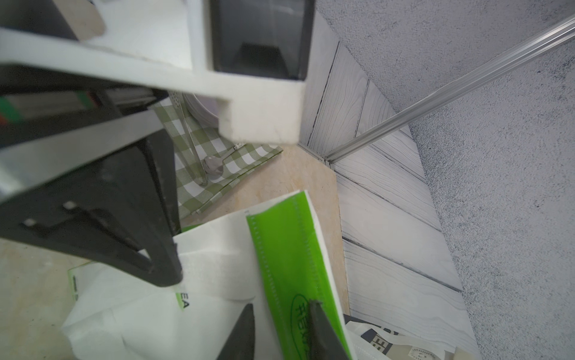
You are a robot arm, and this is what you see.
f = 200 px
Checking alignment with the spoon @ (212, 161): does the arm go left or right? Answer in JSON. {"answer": "left"}
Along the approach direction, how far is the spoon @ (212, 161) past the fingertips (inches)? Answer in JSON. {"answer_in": 10.7}
